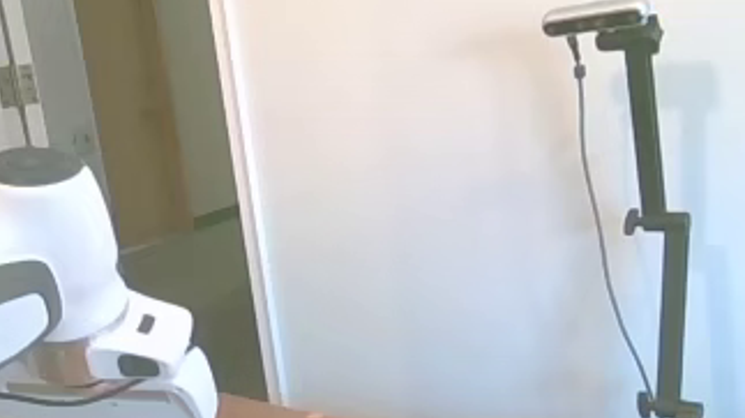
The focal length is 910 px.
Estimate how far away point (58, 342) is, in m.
0.67
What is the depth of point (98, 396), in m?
0.74
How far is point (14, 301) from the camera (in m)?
0.60
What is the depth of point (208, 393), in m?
0.74
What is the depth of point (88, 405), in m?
0.75
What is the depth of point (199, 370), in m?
0.73
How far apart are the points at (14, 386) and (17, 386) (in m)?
0.002
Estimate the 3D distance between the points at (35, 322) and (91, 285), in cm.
5.3
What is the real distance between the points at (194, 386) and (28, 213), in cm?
19.4
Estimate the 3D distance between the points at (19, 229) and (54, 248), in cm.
2.8
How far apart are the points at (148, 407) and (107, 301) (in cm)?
10.9
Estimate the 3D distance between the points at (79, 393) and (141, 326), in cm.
9.0
